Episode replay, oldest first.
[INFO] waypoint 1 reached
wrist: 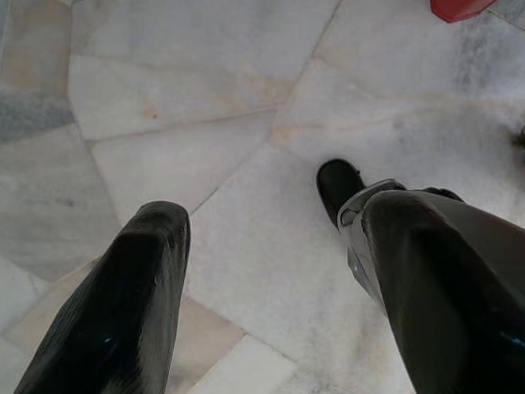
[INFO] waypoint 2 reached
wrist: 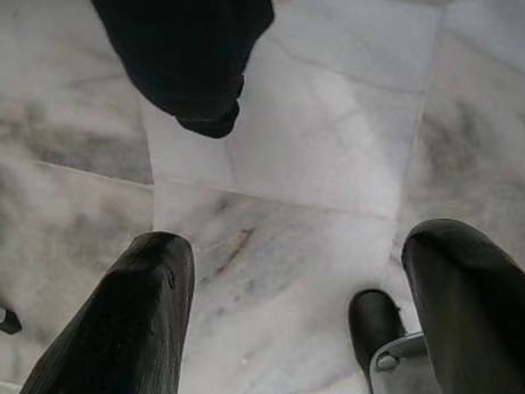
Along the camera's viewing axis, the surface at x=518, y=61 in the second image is 62.3 centimetres out.
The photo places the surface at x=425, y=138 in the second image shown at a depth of 62.6 centimetres.
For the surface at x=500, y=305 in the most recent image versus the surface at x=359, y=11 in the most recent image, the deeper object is the surface at x=359, y=11 in the most recent image.
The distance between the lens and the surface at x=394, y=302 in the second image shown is 60.8 centimetres.
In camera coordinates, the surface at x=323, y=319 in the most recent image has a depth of 61.8 centimetres.
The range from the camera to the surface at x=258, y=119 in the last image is 65.6 centimetres.
